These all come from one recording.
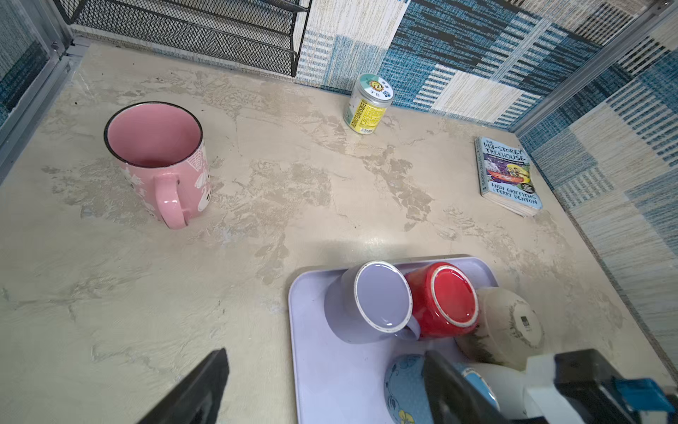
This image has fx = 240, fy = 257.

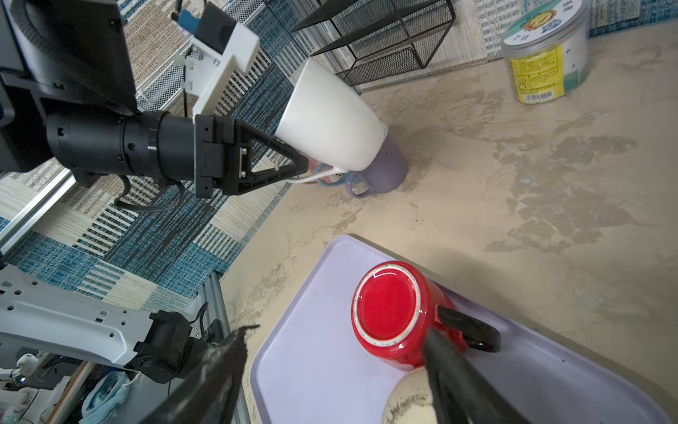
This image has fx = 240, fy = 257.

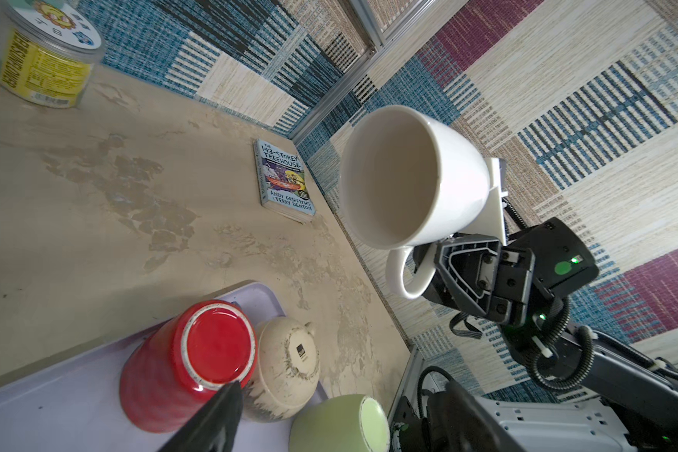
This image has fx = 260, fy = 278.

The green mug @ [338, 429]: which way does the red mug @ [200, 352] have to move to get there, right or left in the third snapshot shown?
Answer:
Right.
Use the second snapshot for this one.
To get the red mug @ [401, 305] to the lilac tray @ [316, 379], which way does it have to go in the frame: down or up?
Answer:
Down.
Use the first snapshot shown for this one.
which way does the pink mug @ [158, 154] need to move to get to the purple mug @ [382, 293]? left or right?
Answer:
Right.
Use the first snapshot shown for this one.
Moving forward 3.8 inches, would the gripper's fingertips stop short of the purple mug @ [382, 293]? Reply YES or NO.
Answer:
YES.
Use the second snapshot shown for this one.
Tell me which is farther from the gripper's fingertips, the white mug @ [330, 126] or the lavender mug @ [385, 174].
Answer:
The lavender mug.
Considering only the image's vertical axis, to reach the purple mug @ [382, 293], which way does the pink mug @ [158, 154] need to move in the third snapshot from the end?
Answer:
Down.
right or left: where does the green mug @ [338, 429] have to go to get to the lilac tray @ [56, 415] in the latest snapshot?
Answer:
Left.
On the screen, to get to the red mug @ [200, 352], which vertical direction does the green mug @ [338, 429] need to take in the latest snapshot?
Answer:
Up.
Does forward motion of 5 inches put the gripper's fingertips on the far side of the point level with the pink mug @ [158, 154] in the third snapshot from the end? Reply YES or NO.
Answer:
NO.
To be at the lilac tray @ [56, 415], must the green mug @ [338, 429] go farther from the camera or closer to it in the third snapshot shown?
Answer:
Closer.
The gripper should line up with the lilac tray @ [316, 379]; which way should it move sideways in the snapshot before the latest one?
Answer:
Left.
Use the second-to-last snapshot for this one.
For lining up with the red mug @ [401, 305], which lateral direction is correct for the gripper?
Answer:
Right.
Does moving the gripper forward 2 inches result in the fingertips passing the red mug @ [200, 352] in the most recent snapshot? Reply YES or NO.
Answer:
NO.
